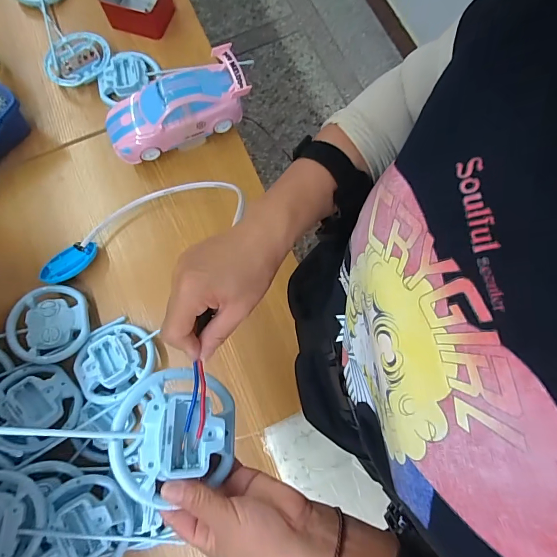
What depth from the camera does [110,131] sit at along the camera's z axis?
1.673 feet

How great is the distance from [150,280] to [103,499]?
0.278 meters

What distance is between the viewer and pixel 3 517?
0.387 meters

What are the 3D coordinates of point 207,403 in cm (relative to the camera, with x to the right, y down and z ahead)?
(-5.9, 10.3, 30.8)

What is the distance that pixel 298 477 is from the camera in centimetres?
48.0

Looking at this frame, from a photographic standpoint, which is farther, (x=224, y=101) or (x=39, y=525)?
(x=224, y=101)

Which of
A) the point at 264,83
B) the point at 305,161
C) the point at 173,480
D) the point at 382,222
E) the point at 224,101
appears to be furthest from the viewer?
the point at 264,83

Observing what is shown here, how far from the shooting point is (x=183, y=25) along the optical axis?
0.609m

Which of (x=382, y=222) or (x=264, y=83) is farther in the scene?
(x=264, y=83)

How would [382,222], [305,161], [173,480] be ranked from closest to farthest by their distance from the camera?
[382,222] → [173,480] → [305,161]

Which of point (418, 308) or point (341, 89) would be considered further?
point (341, 89)

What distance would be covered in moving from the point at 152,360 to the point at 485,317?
41.9 centimetres

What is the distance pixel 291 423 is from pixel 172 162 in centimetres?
41.1

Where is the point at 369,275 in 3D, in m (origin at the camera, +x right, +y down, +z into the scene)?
(0.049, -0.001, 0.202)

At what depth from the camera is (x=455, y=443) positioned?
6.45 inches

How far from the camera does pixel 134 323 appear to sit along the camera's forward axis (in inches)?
20.34

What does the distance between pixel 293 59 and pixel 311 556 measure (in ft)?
4.956

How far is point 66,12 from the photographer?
608mm

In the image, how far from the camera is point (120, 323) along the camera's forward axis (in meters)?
0.509

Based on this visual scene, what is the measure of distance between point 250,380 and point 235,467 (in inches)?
7.24

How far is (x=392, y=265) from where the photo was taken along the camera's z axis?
18.9 centimetres

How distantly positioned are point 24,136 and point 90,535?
548 mm

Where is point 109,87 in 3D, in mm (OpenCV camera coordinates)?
(-254, -288, 563)
